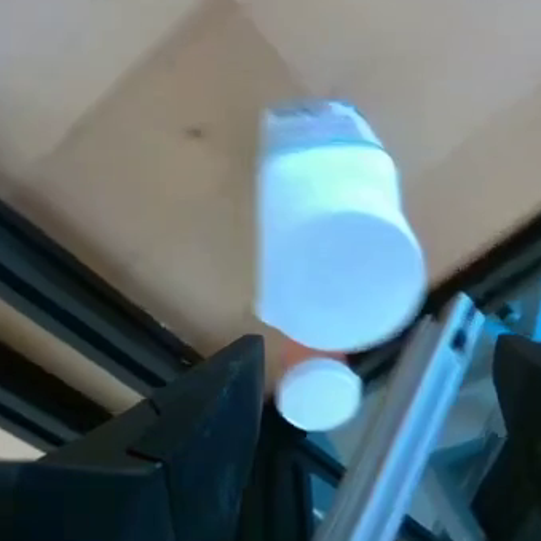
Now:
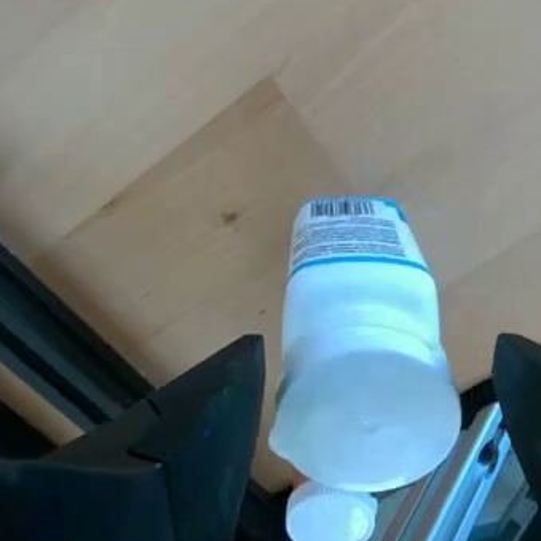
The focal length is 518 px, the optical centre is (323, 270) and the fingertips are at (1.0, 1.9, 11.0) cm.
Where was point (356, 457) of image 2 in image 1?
[334, 317]
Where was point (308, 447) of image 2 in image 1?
[292, 315]
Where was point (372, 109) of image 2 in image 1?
[320, 10]
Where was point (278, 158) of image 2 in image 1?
[236, 69]
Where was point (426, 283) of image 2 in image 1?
[385, 162]
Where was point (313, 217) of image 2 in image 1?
[274, 120]
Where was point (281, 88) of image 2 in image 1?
out of view
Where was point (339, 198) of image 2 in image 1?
[297, 103]
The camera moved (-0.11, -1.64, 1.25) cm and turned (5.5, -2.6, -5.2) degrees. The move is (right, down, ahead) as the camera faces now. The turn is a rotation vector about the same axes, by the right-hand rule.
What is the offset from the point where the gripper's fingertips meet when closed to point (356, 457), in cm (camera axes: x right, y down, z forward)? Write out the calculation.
Match in image 1: (334, 317)
Lens distortion: small
Corrected for the turn = (334, 317) rotated by (-5.5, 2.6, 5.2) degrees = (351, 370)
Disparity in y = 370 - 457 = -87 px
Pixels from centre = 370 - 270 = 100 px
Depth = (focal length * move down - pixels from centre * move ahead) / disparity = (518 * (-1.64) - 100 * 1.25) / (-87) = (-849.52 - 125) / (-87) = -974.52 / (-87) = 11.2 cm
Right of the camera = (x - centre x) * depth / focal length = (356 - 323) * 11.2 / 518 = 0.7 cm
Down from the camera = (y - centre y) * depth / focal length = (457 - 270) * 11.2 / 518 = 4.0 cm
Offset = (right, down, depth) - fingertips = (0.7, 4.0, 11.2) - (1.0, 1.9, 11.0) = (-0.3, 2.1, 0.2) cm
Between the fingers? no
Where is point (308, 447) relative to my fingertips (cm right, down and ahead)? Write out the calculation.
Match in image 1: (292, 315)
Lens distortion: small
Corrected for the turn = (292, 315) rotated by (-5.5, 2.6, 5.2) degrees = (309, 364)
Disparity in y = 364 - 447 = -83 px
Pixels from centre = 364 - 270 = 94 px
Depth = (focal length * move down - pixels from centre * move ahead) / disparity = (518 * (-1.64) - 94 * 1.25) / (-83) = (-849.52 - 117.5) / (-83) = -967.02 / (-83) = 11.7 cm
Right of the camera = (x - centre x) * depth / focal length = (308 - 323) * 11.7 / 518 = -0.3 cm
Down from the camera = (y - centre y) * depth / focal length = (447 - 270) * 11.7 / 518 = 4.0 cm
Offset = (right, down, depth) - fingertips = (-0.3, 4.0, 11.7) - (1.0, 1.9, 11.0) = (-1.3, 2.1, 0.7) cm
Between the fingers? no
